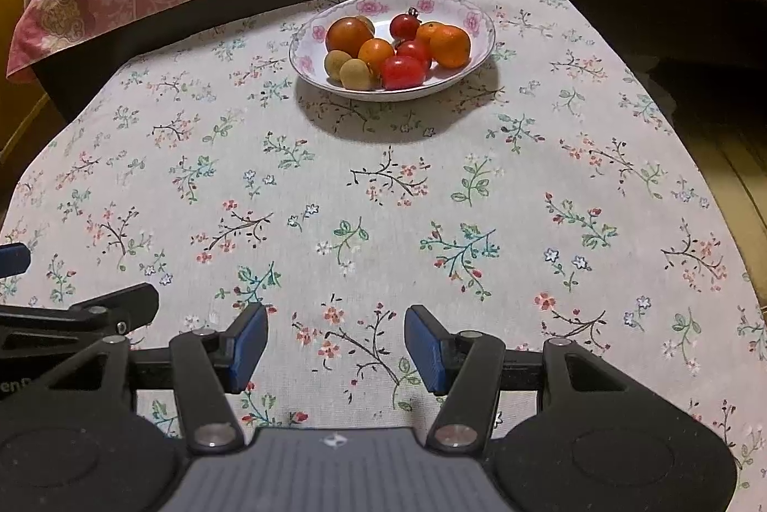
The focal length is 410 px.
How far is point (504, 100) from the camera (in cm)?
29.2
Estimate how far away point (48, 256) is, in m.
0.294
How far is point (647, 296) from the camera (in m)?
0.177
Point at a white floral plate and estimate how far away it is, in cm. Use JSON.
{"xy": [308, 50], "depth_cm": 35.1}
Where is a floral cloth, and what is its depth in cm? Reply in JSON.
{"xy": [531, 201], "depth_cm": 23.4}
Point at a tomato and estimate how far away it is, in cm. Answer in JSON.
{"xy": [400, 73], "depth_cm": 29.2}
